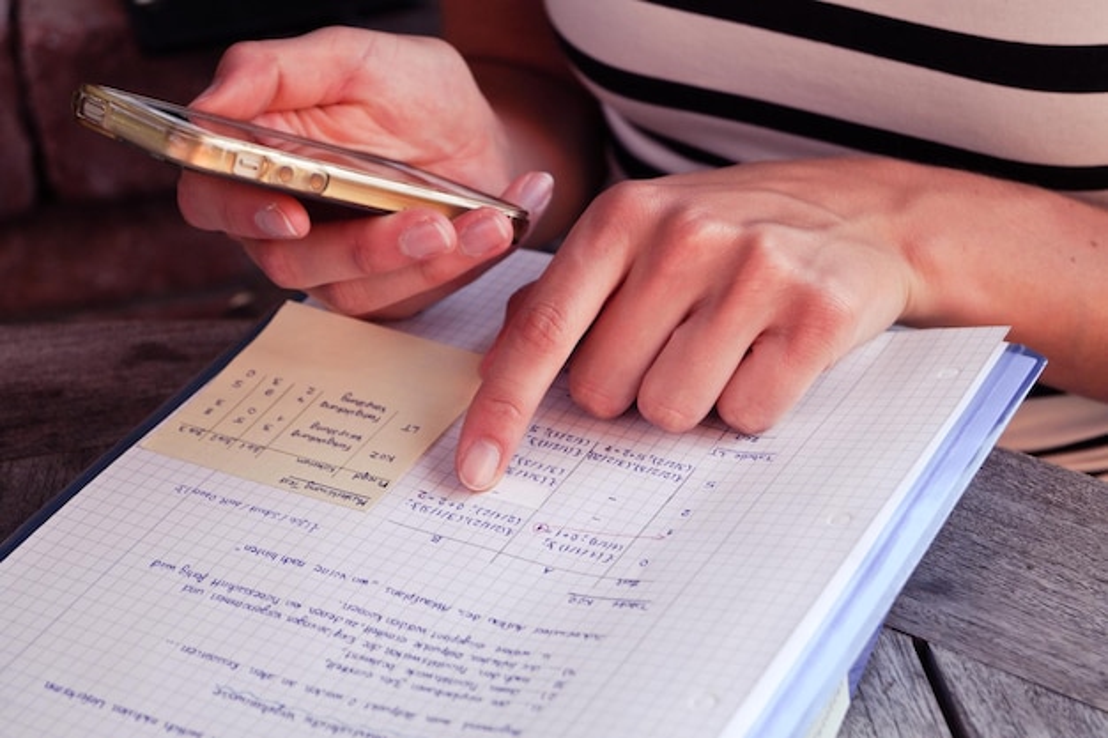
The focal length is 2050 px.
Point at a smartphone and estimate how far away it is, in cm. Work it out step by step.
Pixel: (275, 156)
Opposite edges: (73, 107), (526, 220)
Size in the image = sqrt((526 - 73)^2 + (220 - 107)^2) = 467 px
Physical size: about 13.2 cm
Depth = focal length * physical size / size in the image = 2050 * 13.2 / 467 = 57.9 cm
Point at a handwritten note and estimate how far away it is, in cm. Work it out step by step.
Pixel: (323, 406)
Opposite edges: (146, 441), (475, 381)
Size in the image = sqrt((475 - 146)^2 + (441 - 381)^2) = 334 px
Physical size: about 10.1 cm
Depth = focal length * physical size / size in the image = 2050 * 10.1 / 334 = 62.0 cm
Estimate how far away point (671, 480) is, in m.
0.574
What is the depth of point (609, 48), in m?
0.750
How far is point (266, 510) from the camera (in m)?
0.573
